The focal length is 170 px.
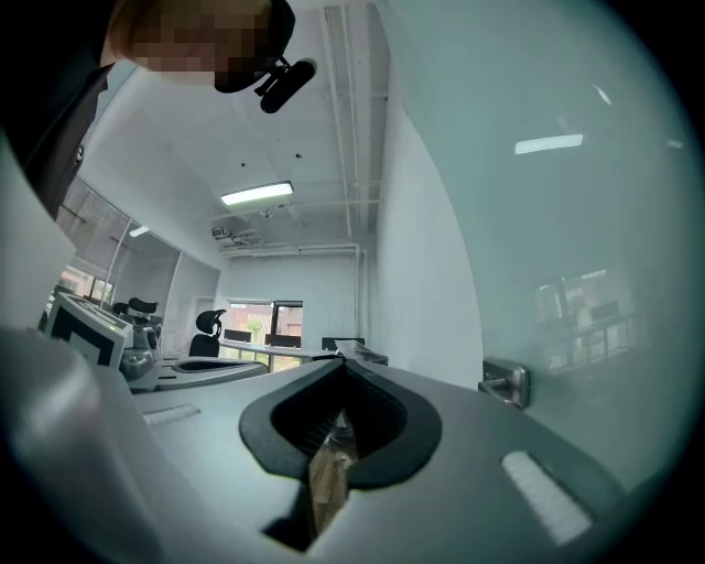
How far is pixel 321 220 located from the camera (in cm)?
377.7

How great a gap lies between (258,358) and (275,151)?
13.073 feet

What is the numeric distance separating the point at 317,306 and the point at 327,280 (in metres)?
0.595

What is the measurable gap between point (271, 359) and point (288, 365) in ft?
1.266

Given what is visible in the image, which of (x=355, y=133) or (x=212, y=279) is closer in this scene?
(x=355, y=133)

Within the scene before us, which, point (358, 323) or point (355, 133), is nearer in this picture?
point (355, 133)

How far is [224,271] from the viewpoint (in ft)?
11.555

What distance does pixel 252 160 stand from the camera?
222.0 cm

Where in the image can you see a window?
[266, 321]

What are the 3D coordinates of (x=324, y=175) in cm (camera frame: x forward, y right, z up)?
(264.2, -47.2, 181.0)

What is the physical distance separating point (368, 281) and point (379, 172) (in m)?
2.043

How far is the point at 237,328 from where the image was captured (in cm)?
336.8

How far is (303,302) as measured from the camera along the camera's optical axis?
133.61 inches

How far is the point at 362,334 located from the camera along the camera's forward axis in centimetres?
310.6

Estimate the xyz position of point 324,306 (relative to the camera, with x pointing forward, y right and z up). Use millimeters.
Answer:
(3346, -549, -585)

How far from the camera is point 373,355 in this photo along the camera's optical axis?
125.6cm

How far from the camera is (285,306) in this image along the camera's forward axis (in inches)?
135.59
